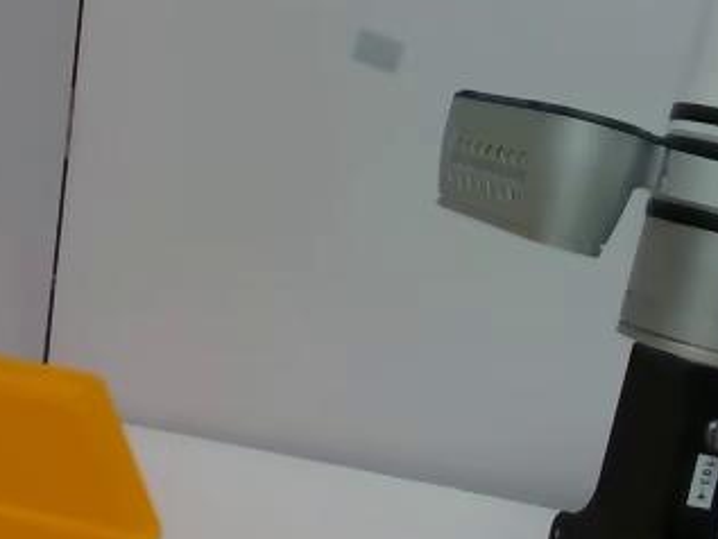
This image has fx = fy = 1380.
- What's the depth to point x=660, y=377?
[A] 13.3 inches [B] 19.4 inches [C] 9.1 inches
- [B]
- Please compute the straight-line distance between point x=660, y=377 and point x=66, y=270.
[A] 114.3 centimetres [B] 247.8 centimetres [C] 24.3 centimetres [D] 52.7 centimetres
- [D]
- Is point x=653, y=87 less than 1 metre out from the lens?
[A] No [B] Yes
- [B]
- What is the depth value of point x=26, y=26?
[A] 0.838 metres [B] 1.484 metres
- [A]
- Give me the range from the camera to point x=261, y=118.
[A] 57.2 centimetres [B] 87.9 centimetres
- [B]
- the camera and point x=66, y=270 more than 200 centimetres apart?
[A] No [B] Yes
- [A]
